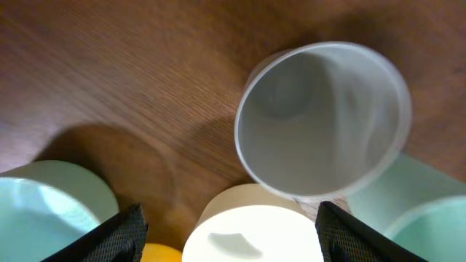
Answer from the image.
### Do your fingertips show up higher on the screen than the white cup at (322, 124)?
no

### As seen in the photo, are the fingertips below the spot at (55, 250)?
no

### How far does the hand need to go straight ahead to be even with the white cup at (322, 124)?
7.6 centimetres

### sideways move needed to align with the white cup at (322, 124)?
right by 6.2 centimetres

